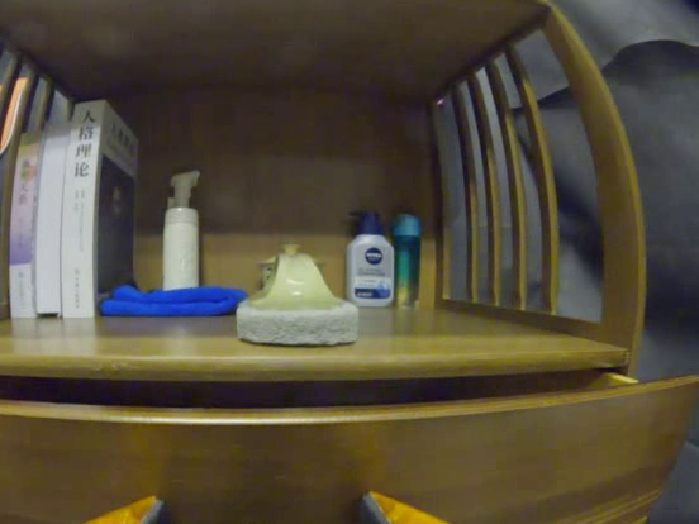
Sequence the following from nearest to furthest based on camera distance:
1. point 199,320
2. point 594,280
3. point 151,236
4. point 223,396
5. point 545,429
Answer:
1. point 545,429
2. point 223,396
3. point 199,320
4. point 151,236
5. point 594,280

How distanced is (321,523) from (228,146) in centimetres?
53.8

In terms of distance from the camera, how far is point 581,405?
0.159 metres

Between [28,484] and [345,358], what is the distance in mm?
160

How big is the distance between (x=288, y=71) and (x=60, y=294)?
0.440 meters

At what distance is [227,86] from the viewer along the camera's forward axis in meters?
0.540

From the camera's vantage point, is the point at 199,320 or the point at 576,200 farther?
the point at 576,200

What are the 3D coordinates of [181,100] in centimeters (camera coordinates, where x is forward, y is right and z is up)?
(52.8, -22.7, 29.0)

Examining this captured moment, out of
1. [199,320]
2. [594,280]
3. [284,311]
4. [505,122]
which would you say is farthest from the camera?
[594,280]

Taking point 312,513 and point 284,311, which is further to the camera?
point 284,311

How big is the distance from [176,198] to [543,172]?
1.412 feet

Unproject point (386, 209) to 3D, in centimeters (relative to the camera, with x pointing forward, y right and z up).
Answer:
(58.1, 5.5, 8.7)

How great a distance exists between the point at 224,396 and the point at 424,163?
521mm

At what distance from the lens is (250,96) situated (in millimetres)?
551

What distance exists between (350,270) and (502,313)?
0.205 metres

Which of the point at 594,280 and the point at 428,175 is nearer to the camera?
the point at 428,175

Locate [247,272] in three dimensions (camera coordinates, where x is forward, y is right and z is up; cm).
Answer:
(53.2, -13.5, -1.5)

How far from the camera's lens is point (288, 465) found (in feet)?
0.413

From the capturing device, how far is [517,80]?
0.370 m

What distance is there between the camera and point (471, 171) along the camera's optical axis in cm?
48.8

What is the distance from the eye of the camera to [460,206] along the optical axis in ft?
1.782

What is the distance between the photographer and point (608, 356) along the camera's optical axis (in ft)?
0.775

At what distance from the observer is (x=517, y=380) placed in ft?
0.708
